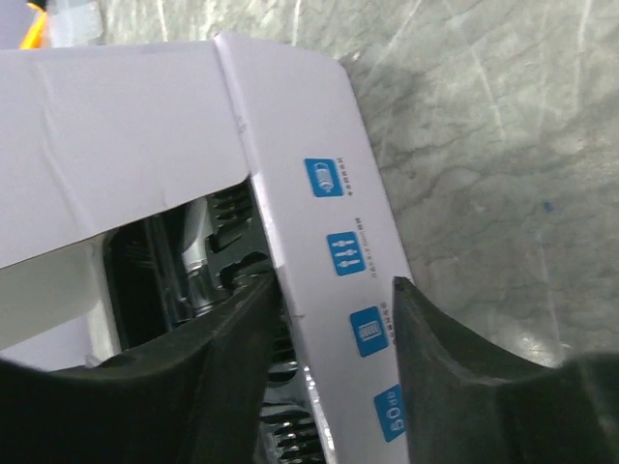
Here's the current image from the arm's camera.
The range from the camera to point x=254, y=309 is 0.12 m.
The range from the camera to point x=372, y=354 is 0.15 m.
The range from the camera to point x=287, y=81 is 0.16 m.
The range from the camera to point x=462, y=177 is 0.15 m.
The range from the camera to point x=579, y=84 is 0.11 m.
